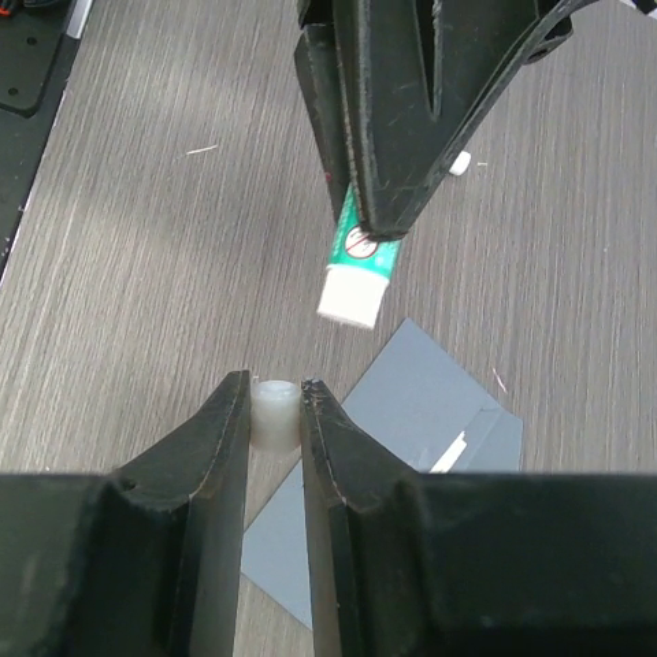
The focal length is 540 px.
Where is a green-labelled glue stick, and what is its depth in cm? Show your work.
Pixel: (362, 263)
Opposite edges: (331, 250), (393, 266)
Apparent size = √((393 − 331)² + (266 − 250)²) = 64 px
Physical size ≈ 1.9 cm
Depth = focal length × physical size / apparent size = 540 × 1.9 / 64 = 16.0 cm
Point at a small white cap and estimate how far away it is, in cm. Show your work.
Pixel: (353, 290)
Opposite edges: (325, 287), (380, 304)
Apparent size = √((380 − 325)² + (304 − 287)²) = 58 px
Physical size ≈ 1.7 cm
Depth = focal length × physical size / apparent size = 540 × 1.7 / 58 = 15.8 cm
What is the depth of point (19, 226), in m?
0.344
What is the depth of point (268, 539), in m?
0.356
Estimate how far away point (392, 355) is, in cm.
40.6
